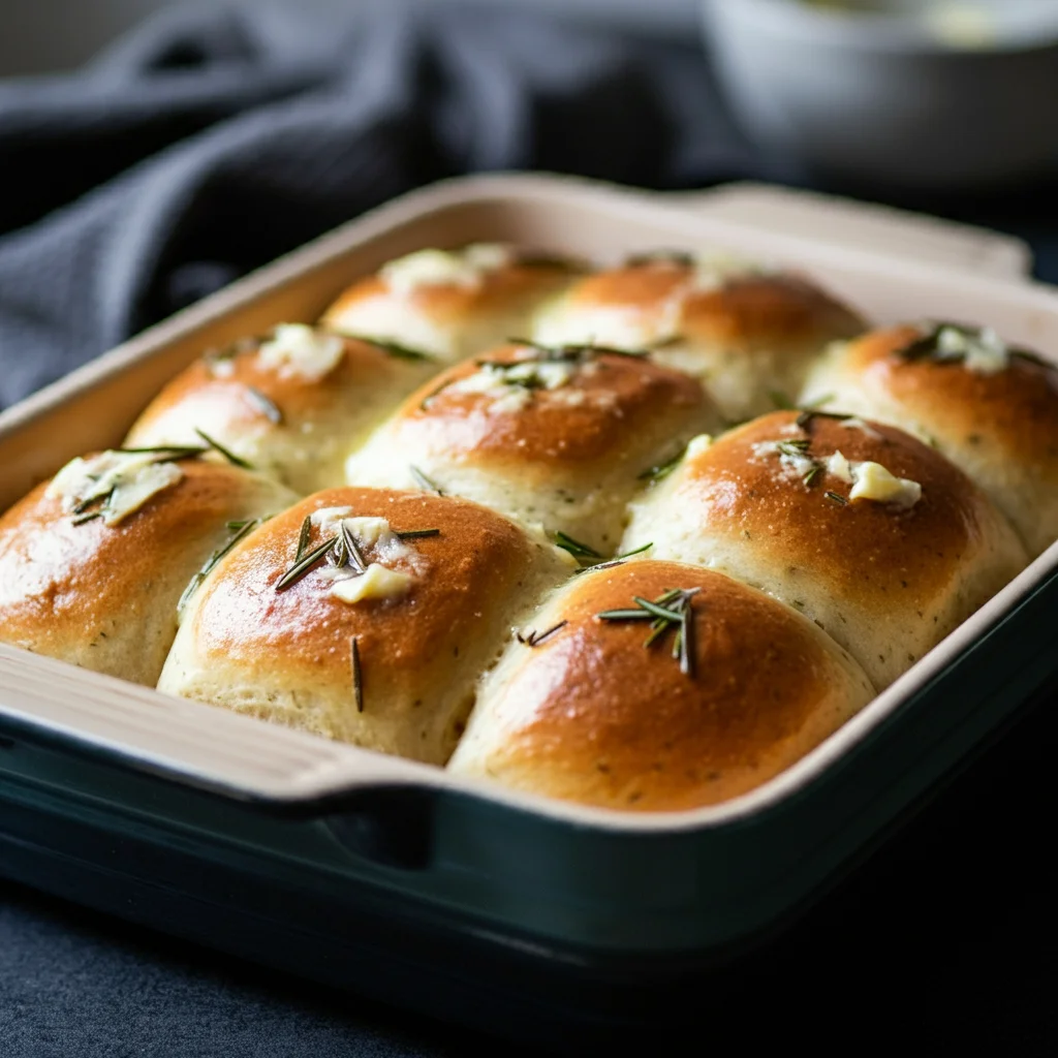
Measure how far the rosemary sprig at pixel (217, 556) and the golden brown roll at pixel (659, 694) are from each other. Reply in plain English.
distance from the rosemary sprig at pixel (217, 556) to the golden brown roll at pixel (659, 694) is roughly 11.1 centimeters

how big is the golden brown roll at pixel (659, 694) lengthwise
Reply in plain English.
In real life, the golden brown roll at pixel (659, 694) is about 7.0 centimeters long.

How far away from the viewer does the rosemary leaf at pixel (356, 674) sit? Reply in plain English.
The distance between the lens and the rosemary leaf at pixel (356, 674) is 43.5 centimeters.

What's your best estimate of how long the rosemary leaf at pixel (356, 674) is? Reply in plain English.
Measured along its longest side, the rosemary leaf at pixel (356, 674) is about 1.4 centimeters.

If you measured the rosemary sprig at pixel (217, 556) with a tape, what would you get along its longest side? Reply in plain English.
Based on the photo, the length of the rosemary sprig at pixel (217, 556) is estimated at 2.7 centimeters.

